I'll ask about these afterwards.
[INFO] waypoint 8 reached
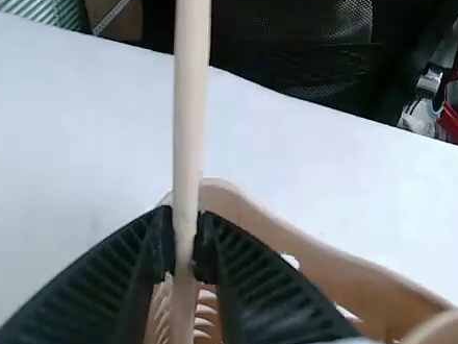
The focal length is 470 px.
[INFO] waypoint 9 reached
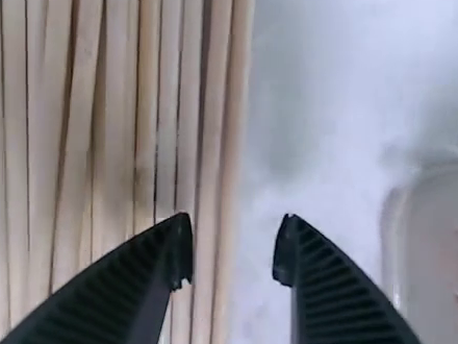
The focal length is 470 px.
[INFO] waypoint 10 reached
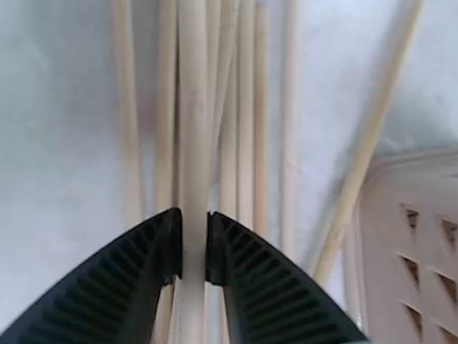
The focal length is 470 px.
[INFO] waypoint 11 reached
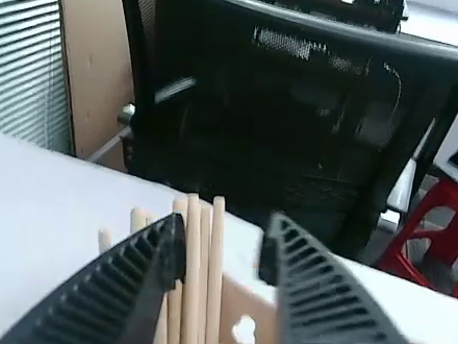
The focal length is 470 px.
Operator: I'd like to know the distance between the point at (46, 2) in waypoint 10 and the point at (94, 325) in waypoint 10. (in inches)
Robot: 4.4
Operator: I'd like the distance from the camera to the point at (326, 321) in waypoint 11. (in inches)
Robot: 3.6
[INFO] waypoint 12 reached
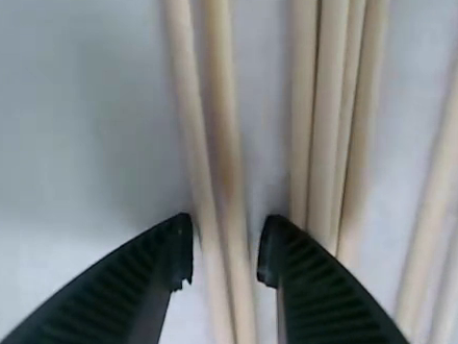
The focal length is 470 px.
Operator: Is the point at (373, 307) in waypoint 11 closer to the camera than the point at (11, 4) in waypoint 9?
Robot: yes
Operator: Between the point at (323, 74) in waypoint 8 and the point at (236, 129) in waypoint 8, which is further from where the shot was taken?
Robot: point at (323, 74) in waypoint 8
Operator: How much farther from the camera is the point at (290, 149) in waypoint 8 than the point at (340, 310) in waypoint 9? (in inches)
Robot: 10.9
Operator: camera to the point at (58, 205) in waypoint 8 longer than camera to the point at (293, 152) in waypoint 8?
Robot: no
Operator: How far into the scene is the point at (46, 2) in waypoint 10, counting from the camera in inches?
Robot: 6.0
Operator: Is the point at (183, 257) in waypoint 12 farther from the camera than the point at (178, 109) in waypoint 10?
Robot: no
